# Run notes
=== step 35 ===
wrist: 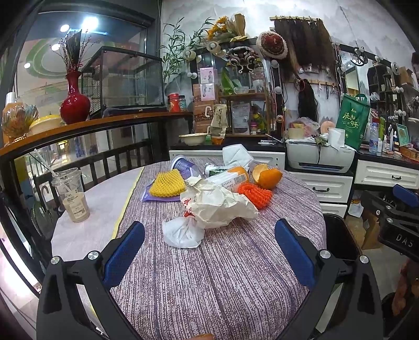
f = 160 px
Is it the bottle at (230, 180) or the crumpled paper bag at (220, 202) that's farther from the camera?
The bottle.
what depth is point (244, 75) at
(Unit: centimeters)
103.5 cm.
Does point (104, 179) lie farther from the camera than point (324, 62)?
Yep.
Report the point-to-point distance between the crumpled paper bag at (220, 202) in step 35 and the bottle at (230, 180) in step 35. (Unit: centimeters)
13.0 cm.
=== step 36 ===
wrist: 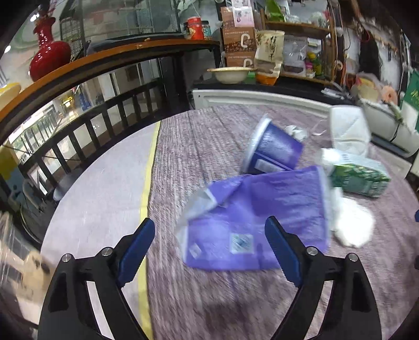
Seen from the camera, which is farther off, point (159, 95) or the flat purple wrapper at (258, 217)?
Point (159, 95).
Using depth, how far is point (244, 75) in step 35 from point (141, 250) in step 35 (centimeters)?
125.7 cm.
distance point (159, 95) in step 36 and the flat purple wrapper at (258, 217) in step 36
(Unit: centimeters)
137.0 cm.
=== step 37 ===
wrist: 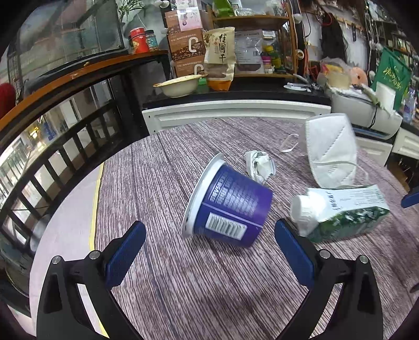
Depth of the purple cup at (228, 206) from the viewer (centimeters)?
11.9 cm.
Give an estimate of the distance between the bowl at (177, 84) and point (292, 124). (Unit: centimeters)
42.6 cm.
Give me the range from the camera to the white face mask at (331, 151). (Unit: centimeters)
16.5 cm.
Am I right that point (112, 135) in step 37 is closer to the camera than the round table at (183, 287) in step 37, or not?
Nope.
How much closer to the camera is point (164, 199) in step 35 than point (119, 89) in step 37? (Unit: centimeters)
52.6 cm.
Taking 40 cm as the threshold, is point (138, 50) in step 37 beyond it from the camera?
Yep.
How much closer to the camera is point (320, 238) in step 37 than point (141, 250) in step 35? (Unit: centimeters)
10.3 cm.
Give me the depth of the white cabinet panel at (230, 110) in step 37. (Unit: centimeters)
54.4 cm.
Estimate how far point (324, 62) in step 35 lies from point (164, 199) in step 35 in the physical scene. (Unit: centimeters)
137.0 cm.
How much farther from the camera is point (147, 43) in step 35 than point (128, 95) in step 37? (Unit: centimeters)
29.8 cm.
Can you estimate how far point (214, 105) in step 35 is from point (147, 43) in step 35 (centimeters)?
125.9 cm.
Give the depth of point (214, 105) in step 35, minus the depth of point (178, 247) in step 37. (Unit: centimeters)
85.2 cm.
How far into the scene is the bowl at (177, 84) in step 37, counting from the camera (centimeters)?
52.3 cm.
